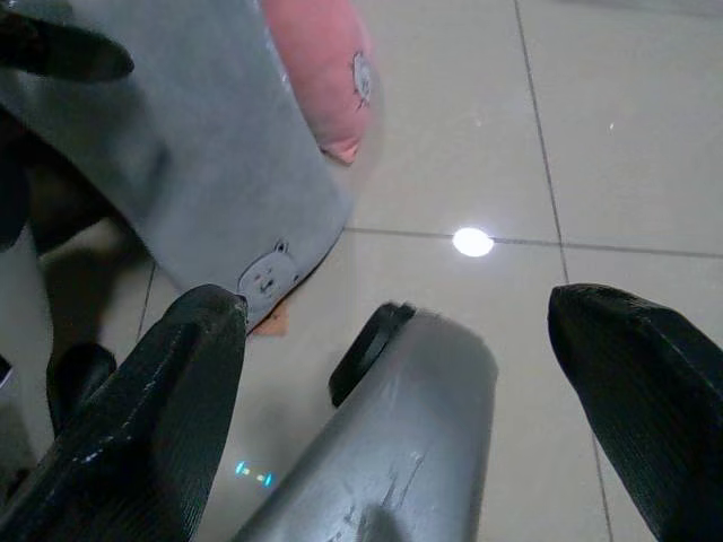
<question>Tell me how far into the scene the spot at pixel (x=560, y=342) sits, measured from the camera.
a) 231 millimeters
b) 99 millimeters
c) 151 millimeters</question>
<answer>b</answer>
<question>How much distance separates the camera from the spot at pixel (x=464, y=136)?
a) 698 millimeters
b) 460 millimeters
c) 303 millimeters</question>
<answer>a</answer>
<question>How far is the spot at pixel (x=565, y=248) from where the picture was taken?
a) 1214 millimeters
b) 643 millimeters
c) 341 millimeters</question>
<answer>b</answer>
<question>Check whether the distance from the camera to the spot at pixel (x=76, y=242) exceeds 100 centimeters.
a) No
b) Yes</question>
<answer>a</answer>
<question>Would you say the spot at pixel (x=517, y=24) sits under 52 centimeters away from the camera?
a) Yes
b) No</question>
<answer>b</answer>
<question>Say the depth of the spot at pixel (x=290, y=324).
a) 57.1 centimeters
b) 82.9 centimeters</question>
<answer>a</answer>
